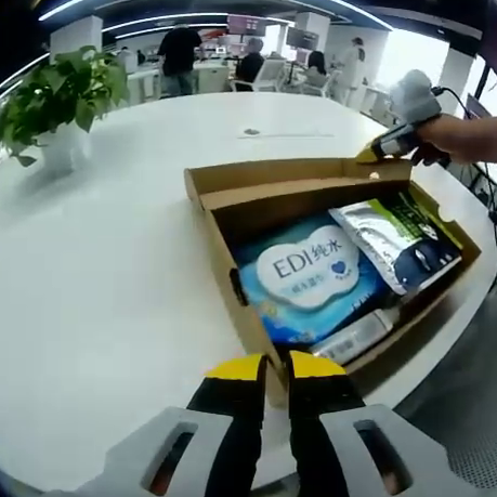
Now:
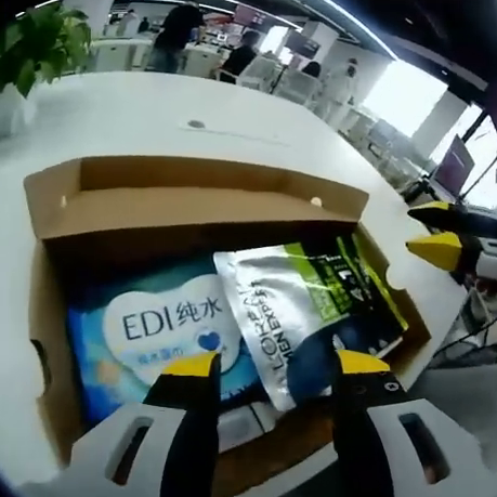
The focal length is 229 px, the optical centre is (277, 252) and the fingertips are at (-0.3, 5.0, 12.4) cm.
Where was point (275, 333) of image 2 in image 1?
[381, 251]
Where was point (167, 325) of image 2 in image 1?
[308, 262]
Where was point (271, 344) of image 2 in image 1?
[381, 258]
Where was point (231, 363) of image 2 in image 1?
[355, 280]
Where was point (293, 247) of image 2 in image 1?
[373, 201]
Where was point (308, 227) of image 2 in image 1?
[379, 188]
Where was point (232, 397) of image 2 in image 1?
[356, 310]
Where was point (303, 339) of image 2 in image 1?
[399, 253]
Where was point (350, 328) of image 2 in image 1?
[425, 246]
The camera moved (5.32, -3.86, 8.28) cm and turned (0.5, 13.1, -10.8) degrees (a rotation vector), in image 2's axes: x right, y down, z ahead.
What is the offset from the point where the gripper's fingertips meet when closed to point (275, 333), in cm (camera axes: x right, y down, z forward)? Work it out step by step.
In image 1: (381, 251)
Lens distortion: small
Without the rotation = (381, 251) rotated by (-0.5, -13.1, 10.8) degrees = (321, 266)
Disparity in y = 266 − 333 = -67 px
Pixels from centre = 266 − 252 = 14 px
Depth = (focal length × move down − pixels from centre × move ahead) / disparity = (229 × (-3.86) − 14 × 8.28) / (-67) = (-883.94 − 115.92) / (-67) = -999.86 / (-67) = 14.9 cm
Right of the camera ≈ -0.1 cm
Down from the camera ≈ 5.5 cm
Offset = (right, down, depth) − fingertips = (-0.1, 5.5, 14.9) − (-0.3, 5.0, 12.4) = (0.2, 0.5, 2.5) cm
Is that point where the fingertips would close? no
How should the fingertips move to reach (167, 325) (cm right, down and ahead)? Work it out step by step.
In image 1: (308, 262)
Lens distortion: too large to triangulate
Depth ≈ 14.0 cm
Right of the camera ≈ -7.6 cm
Down from the camera ≈ 5.0 cm
Offset = (right, down, depth) − fingertips = (-7.6, 5.0, 14.0) − (-0.3, 5.0, 12.4) = (-7.3, 0.0, 1.6) cm
Is that point where the fingertips would close? no
